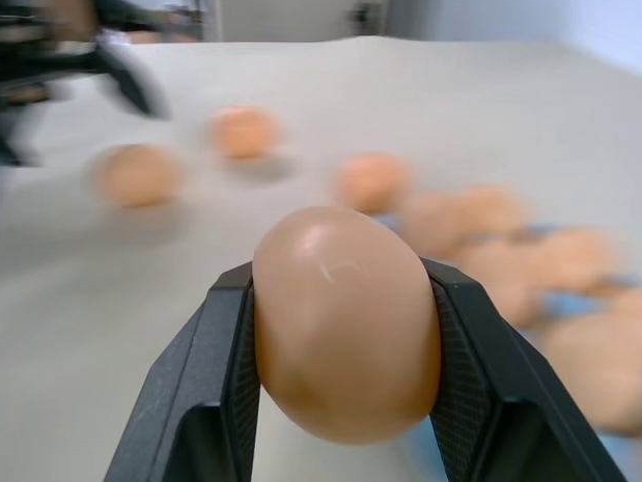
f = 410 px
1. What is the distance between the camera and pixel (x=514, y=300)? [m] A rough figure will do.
Looks like 0.19 metres.
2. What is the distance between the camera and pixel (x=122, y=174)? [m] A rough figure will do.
Looks like 0.26 metres.
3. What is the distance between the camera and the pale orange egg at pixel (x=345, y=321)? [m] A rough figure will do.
Looks like 0.07 metres.
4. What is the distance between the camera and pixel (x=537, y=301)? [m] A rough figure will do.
Looks like 0.19 metres.
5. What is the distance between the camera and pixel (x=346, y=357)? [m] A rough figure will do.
Looks like 0.07 metres.
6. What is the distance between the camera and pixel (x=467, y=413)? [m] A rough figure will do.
Looks like 0.06 metres.
